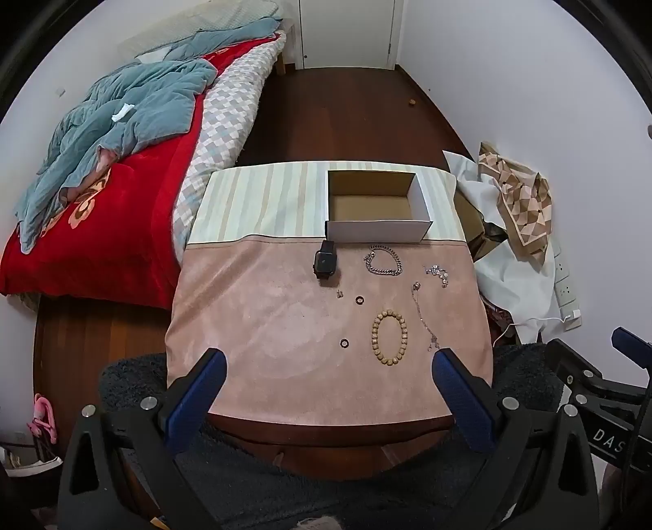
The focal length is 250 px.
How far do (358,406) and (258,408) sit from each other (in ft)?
0.504

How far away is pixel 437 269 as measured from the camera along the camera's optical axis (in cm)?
43.1

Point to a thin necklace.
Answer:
[424,316]

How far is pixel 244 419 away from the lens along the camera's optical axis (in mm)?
329

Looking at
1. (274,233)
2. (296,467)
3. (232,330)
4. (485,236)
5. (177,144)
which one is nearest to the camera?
(232,330)

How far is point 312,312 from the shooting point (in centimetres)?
40.2

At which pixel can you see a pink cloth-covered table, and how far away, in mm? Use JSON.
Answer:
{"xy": [261, 326], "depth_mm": 392}

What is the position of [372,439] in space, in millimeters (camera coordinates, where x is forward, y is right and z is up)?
(323, 69, -250)

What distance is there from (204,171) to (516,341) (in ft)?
3.667

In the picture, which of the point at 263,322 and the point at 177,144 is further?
the point at 177,144

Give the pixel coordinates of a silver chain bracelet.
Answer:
[382, 261]

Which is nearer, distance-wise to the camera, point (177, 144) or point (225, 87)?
point (177, 144)

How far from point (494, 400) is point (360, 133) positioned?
1485 mm

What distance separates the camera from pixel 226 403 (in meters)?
0.339

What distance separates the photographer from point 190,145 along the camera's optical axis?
20.91 inches

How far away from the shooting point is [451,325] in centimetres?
38.9

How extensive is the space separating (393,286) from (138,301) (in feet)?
2.342

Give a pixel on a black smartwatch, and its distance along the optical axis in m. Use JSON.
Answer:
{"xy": [324, 261], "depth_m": 0.388}

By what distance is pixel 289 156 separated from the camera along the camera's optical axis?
1.174 meters

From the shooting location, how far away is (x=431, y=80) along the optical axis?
4.096 feet

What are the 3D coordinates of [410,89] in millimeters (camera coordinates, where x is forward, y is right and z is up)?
(1554, 679, 1542)

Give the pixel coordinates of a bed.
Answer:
[122,163]

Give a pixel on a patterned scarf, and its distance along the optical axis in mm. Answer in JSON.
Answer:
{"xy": [521, 204], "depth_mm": 676}
